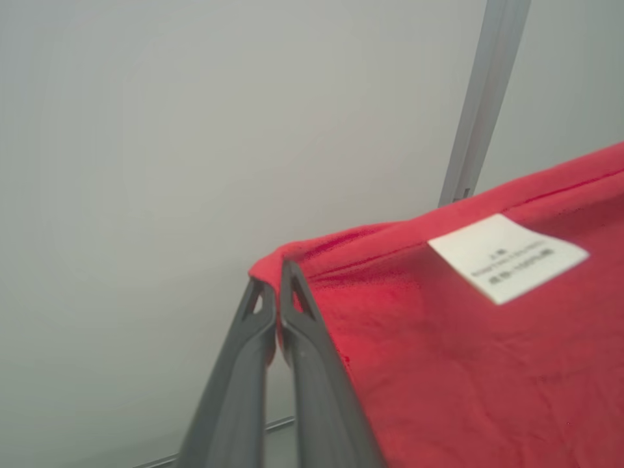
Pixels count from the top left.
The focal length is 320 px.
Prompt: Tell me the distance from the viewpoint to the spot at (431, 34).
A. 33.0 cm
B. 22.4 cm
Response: A

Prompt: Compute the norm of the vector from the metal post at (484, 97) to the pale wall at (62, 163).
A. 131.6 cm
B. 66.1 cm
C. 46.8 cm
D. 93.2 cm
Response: C

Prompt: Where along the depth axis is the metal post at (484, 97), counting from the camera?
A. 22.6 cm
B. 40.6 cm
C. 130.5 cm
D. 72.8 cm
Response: B

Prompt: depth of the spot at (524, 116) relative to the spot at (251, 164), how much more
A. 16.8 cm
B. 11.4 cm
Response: B

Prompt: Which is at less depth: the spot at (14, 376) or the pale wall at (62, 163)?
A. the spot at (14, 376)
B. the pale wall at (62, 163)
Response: B

